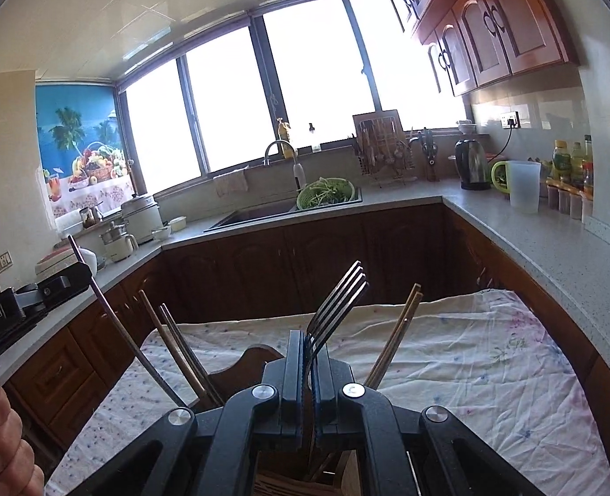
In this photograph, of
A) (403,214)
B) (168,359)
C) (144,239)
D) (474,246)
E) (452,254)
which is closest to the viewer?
(168,359)

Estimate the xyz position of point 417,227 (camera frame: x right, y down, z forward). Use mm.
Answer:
(479, -91, 1089)

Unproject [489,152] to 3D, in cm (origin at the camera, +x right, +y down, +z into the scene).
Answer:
(114.7, -62.3, 133.7)

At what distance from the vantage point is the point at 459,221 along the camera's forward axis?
0.850 m

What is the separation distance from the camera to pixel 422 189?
3.895ft

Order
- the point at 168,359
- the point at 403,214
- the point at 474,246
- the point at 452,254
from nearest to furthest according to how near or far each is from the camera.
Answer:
1. the point at 168,359
2. the point at 474,246
3. the point at 452,254
4. the point at 403,214

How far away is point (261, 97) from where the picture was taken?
1692mm

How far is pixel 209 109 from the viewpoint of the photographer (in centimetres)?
177.7

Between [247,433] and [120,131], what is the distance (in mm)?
2582

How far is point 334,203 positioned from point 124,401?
114.1cm

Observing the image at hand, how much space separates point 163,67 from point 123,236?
149.8cm

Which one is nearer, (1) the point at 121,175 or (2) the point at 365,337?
(2) the point at 365,337

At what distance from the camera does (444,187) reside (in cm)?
114.7

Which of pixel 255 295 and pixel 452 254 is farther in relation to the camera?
pixel 255 295

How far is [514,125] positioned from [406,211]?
0.821 m

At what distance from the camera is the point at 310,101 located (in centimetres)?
163.7

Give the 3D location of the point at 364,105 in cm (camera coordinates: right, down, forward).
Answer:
(38.7, -94.1, 158.7)

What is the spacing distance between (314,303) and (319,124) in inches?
45.29

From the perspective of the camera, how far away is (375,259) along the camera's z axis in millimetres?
1177

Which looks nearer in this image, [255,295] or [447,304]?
[447,304]

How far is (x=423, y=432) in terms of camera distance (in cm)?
5.7

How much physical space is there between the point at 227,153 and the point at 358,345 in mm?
1823

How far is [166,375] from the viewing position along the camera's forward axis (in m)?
0.422
